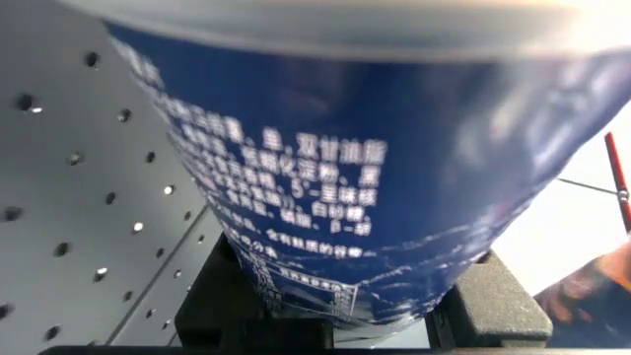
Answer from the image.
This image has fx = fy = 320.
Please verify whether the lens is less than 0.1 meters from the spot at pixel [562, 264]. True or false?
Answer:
False
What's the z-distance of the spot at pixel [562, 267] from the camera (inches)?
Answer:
Close to 9.0 inches.
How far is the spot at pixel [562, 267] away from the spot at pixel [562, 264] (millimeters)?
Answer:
About 2 millimeters.
